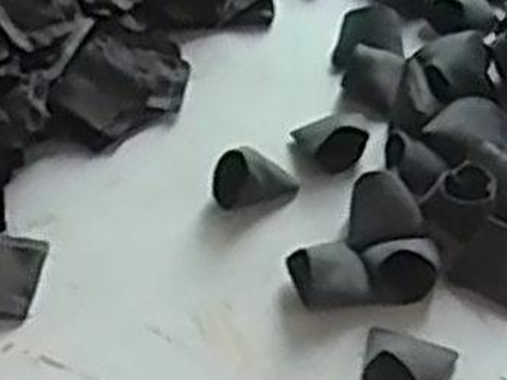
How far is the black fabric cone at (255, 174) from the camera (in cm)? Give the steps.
Endpoints: (211, 182), (298, 182)
Physical size: about 4.6 cm
Size in pixels = 298 - 211 = 87 px
Focal length: about 1090 px
Depth = focal length * physical size / size in pixels = 1090 * 4.6 / 87 = 57.6 cm
